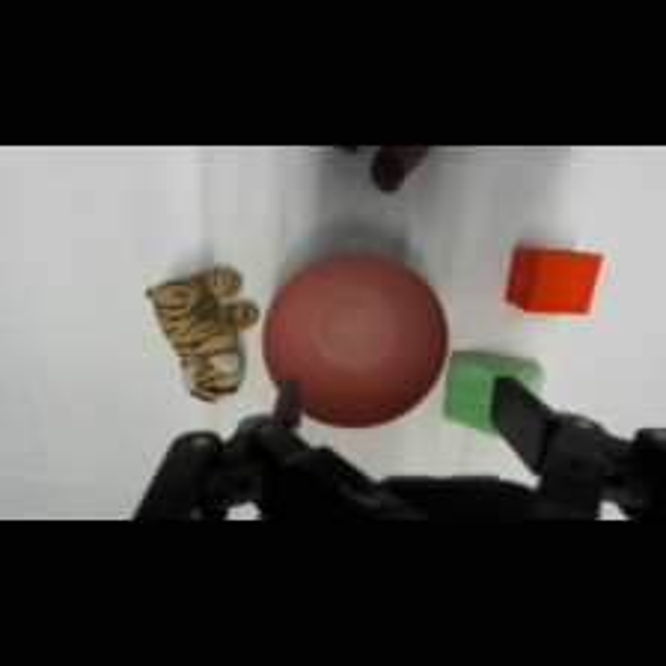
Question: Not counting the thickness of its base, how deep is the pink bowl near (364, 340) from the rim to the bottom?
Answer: 2.1 inches

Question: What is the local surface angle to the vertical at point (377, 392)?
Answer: 30 deg

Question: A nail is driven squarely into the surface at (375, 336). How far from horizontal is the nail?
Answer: 86 deg

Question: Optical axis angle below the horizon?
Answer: 73 deg

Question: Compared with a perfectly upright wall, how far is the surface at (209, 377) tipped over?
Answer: 80 deg

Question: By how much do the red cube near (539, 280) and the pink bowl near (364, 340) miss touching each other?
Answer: 2.9 inches

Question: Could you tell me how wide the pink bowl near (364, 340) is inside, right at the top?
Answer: 6.5 inches

